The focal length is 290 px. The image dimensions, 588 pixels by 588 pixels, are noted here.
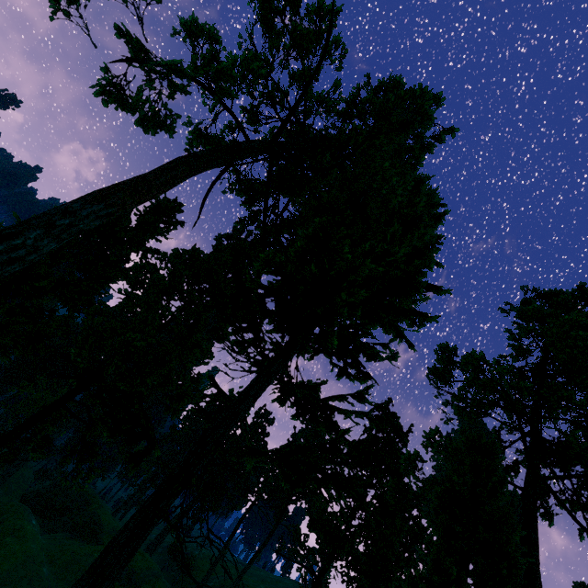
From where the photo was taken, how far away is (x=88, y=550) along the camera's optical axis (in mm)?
41281

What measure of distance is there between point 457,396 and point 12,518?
175 ft

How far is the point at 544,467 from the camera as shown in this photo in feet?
63.2

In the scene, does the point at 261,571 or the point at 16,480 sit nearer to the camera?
the point at 16,480

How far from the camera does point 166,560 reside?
60312 mm

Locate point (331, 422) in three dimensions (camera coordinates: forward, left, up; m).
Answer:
(24.69, -3.12, -10.76)

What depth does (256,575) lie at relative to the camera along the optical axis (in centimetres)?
6944

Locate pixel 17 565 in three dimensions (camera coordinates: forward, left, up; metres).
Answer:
(31.50, 29.58, -29.09)

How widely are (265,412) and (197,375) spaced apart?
48.7 metres

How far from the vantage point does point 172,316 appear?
17688 mm

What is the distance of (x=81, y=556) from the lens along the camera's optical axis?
39719mm

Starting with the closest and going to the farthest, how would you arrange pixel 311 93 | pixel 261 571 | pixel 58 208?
pixel 58 208, pixel 311 93, pixel 261 571

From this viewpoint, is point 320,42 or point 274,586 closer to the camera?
point 320,42

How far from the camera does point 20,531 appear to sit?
115 ft

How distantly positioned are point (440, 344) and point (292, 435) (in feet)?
167

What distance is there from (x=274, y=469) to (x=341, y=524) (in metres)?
51.7

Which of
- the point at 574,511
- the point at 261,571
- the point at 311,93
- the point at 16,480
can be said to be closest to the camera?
the point at 574,511

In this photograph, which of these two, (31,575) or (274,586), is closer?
(31,575)

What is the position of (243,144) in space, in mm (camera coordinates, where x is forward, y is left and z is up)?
(18500, 3209, 9395)

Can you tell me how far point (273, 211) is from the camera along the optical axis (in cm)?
2878

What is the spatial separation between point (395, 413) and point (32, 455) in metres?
25.2

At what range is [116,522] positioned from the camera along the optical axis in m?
54.1

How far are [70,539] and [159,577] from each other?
14456 millimetres
